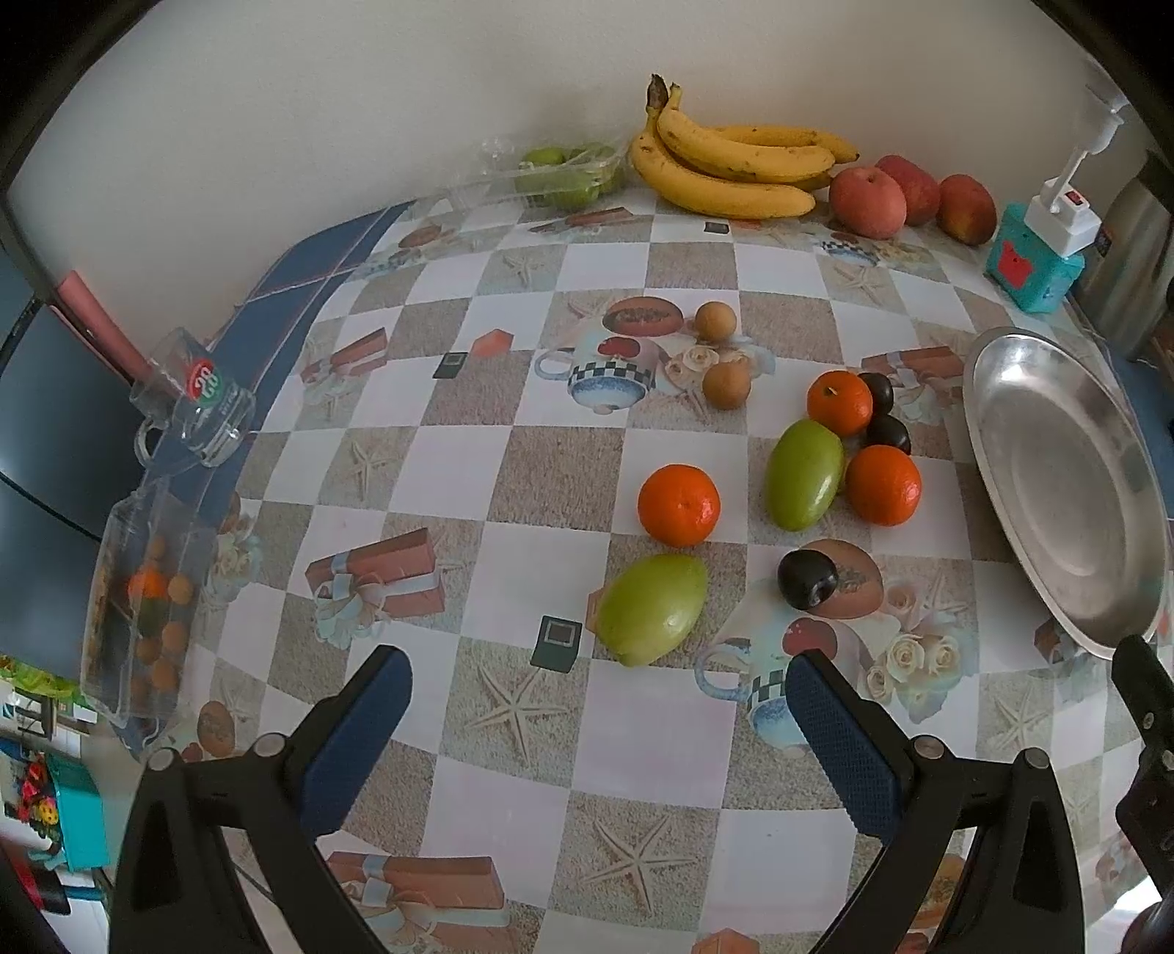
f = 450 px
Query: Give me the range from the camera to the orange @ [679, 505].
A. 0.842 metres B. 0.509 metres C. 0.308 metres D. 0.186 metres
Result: D
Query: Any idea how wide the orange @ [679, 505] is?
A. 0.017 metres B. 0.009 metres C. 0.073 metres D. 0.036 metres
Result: D
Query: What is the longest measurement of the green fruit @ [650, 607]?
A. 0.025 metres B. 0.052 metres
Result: B
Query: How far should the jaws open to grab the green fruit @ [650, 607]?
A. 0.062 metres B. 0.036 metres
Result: B
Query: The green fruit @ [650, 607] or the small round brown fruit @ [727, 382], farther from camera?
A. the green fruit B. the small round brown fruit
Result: B
